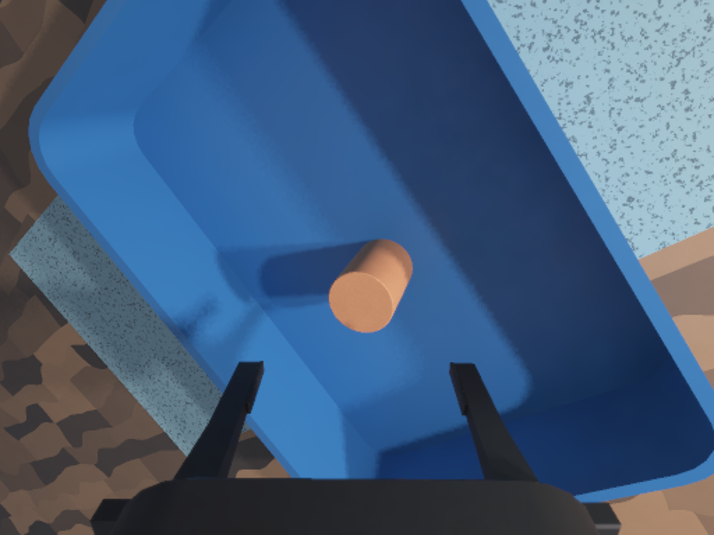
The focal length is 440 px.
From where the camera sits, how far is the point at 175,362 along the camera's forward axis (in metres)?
0.335

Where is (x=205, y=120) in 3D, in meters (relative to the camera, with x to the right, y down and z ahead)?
(-0.083, -0.080, 0.243)

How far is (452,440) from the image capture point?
0.910 feet

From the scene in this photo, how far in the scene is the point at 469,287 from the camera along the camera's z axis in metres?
0.235

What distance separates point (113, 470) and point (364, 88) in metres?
0.424

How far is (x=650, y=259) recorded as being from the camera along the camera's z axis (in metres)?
0.206

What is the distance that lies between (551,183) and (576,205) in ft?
0.051

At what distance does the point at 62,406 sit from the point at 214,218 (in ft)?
0.920

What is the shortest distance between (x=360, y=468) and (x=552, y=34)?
0.260 m

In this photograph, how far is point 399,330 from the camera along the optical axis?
25.9 cm

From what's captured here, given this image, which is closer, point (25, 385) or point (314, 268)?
point (314, 268)

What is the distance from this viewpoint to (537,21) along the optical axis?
182 mm

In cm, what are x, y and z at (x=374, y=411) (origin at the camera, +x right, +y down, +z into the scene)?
(1.1, 9.4, 29.0)

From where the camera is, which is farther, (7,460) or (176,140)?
(7,460)

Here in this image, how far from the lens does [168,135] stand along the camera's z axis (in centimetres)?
25.4

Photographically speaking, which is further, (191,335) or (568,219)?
(191,335)

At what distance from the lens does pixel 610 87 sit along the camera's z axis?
0.603 ft
